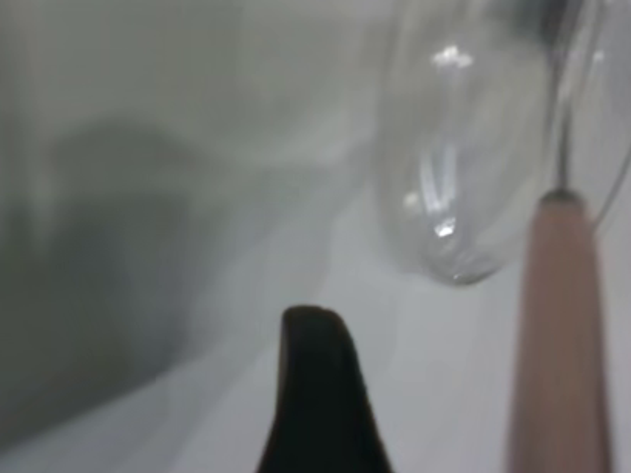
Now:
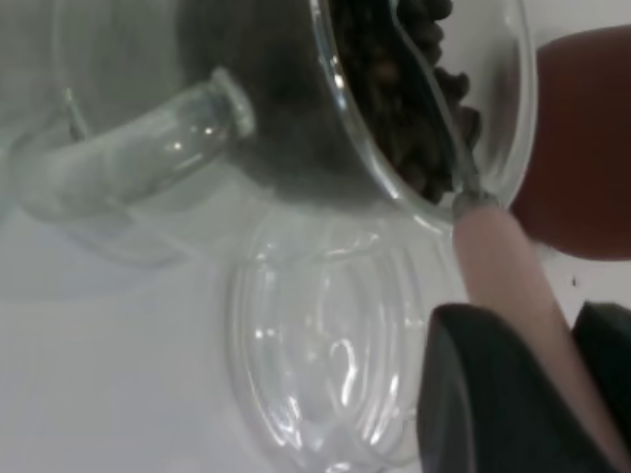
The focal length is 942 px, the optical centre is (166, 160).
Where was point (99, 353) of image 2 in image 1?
out of view
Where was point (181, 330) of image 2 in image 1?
out of view
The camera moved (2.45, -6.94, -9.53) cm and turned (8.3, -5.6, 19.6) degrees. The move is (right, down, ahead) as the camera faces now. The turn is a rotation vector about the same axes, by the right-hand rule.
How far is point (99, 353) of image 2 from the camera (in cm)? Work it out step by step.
In image 1: out of view, so can't triangulate
Depth by eye ≈ 21.7 cm
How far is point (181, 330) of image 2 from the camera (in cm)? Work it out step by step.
In image 1: out of view, so can't triangulate
Depth by eye ≈ 23.7 cm
